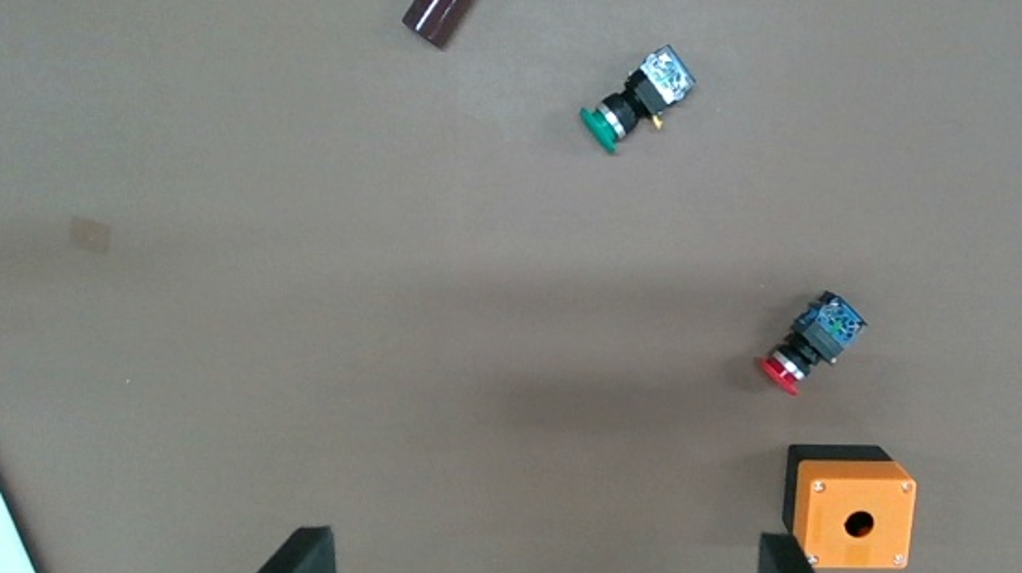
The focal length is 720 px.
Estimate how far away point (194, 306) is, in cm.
55.1
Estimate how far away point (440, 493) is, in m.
0.58
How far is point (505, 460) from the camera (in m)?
0.57
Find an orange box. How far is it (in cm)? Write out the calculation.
Location: (849, 497)
Opposite edges: (848, 565), (852, 446)
Size in the image = sqrt((852 - 848)**2 + (565 - 446)**2) = 119 px
Physical size ~ 8.8 cm
Distance = focal length * physical size / size in the image = 720 * 8.8 / 119 = 53.2 cm
